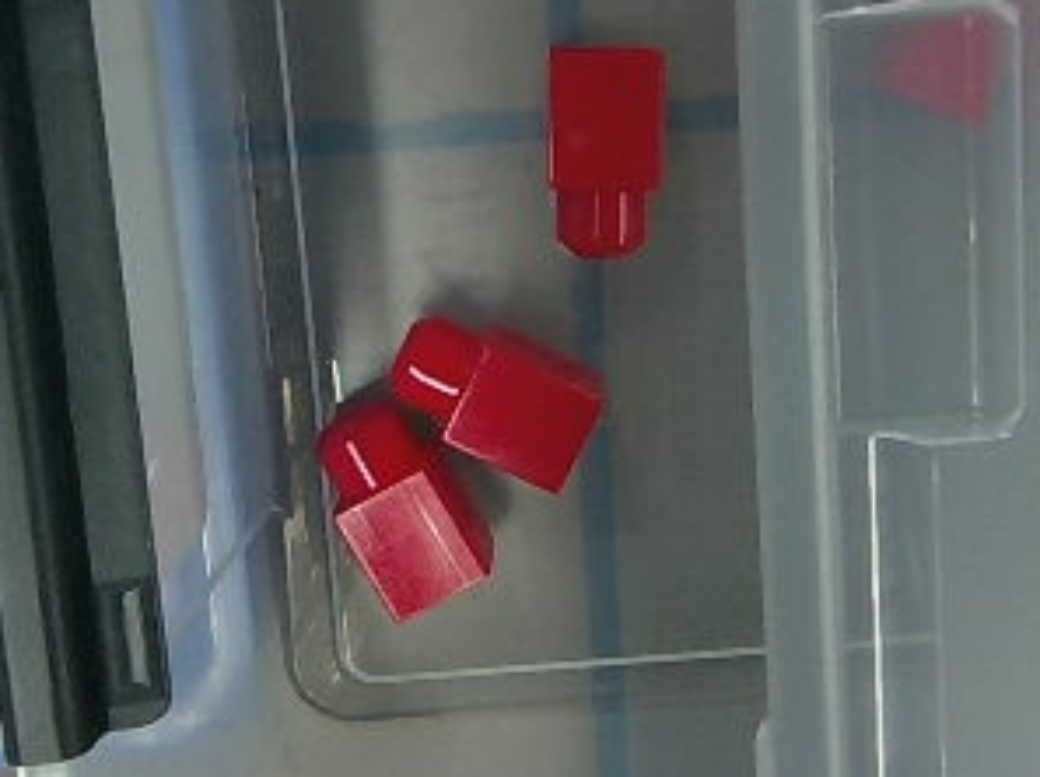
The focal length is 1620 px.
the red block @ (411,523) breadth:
3.5 centimeters.
